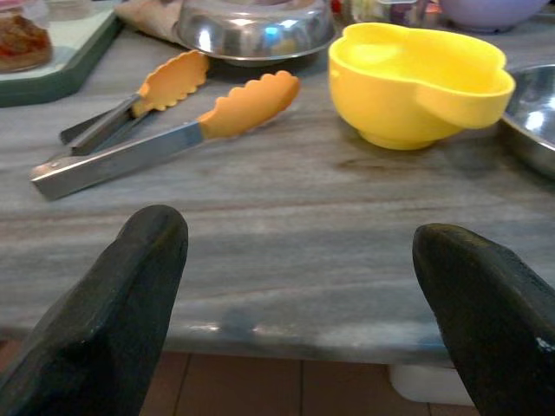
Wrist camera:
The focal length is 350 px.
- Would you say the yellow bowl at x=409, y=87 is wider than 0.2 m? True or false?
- False.
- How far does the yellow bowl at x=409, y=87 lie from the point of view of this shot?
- 18.9 cm.
